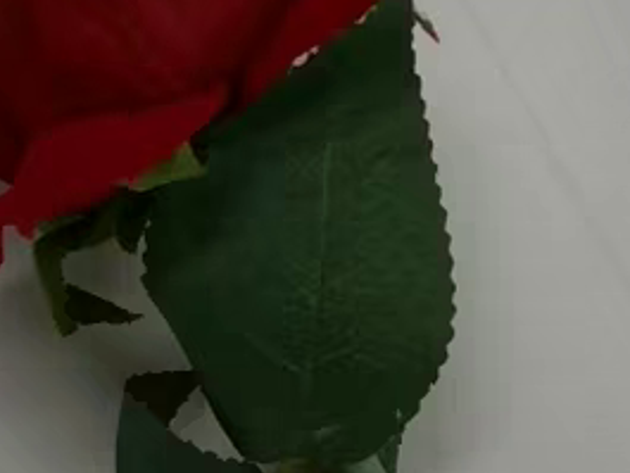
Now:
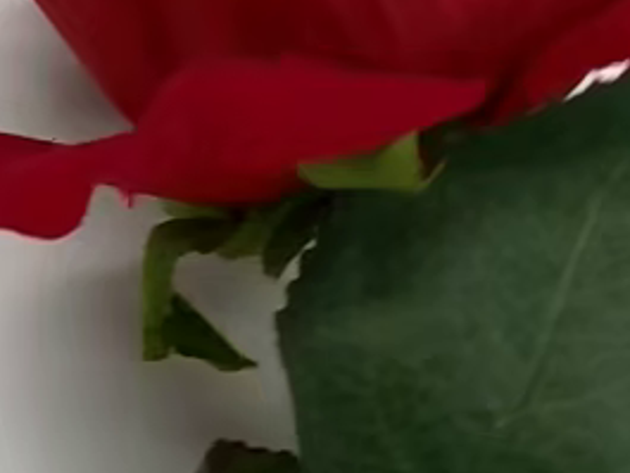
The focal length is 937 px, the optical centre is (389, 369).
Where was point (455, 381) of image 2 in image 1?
[274, 282]
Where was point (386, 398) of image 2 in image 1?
[234, 307]
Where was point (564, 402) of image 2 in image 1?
[350, 274]
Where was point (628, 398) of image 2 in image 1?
[391, 258]
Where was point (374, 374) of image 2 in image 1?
[221, 294]
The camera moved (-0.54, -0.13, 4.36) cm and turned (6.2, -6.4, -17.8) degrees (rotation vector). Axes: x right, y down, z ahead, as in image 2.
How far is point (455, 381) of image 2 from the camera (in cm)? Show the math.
Match in image 1: (274, 282)
Lens distortion: small
With the camera's turn undone = (274, 282) rotated by (-6.2, 6.4, 17.8) degrees = (394, 368)
Disparity in x = 394 - 455 = -61 px
Pixels from centre = 394 - 389 = 5 px
Depth = (focal length * move right - pixels from centre * move ahead) / disparity = (937 * (-0.54) - 5 * 4.36) / (-61) = (-505.98 - 21.8) / (-61) = -527.78 / (-61) = 8.7 cm
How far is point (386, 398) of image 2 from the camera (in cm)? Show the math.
Match in image 1: (234, 307)
Lens distortion: small
With the camera's turn undone = (234, 307) rotated by (-6.2, 6.4, 17.8) degrees = (349, 379)
Disparity in x = 349 - 386 = -37 px
Pixels from centre = 349 - 389 = -40 px
Depth = (focal length * move right - pixels from centre * move ahead) / disparity = (937 * (-0.54) - (-40) * 4.36) / (-37) = (-505.98 - (-174.4)) / (-37) = -331.58 / (-37) = 9.0 cm
